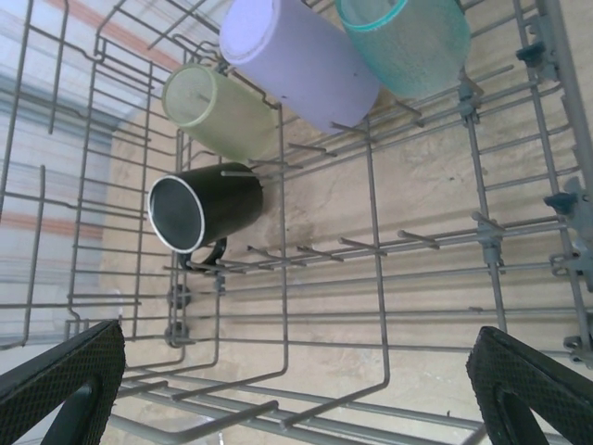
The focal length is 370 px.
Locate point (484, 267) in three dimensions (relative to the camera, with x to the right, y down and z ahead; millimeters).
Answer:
(147, 37, 281)

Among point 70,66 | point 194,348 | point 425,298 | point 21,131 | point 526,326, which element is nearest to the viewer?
point 526,326

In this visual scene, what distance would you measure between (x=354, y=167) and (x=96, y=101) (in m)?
0.680

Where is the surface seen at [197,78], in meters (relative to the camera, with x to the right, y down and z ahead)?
(-0.087, -0.127, 0.327)

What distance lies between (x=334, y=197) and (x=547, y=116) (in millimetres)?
200

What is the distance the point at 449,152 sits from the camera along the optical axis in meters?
0.321

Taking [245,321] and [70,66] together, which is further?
[70,66]

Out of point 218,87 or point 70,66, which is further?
point 70,66

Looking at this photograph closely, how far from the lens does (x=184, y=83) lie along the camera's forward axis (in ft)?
1.088

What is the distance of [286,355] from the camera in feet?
1.216

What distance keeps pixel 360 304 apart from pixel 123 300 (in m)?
0.502

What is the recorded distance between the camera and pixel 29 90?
29.45 inches

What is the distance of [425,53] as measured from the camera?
0.824 ft

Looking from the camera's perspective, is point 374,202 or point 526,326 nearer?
point 526,326

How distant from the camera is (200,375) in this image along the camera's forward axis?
1.608 feet

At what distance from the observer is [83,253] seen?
2.619 ft

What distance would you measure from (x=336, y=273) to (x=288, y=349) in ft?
0.339

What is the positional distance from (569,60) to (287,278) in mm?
311

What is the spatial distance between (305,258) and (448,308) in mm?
157

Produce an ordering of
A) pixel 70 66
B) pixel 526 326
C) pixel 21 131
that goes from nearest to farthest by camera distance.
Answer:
pixel 526 326 → pixel 70 66 → pixel 21 131

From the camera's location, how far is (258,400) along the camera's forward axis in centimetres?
41.7

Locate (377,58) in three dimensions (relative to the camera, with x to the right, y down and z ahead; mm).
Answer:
(59, -115, 258)

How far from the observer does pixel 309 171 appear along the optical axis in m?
0.418
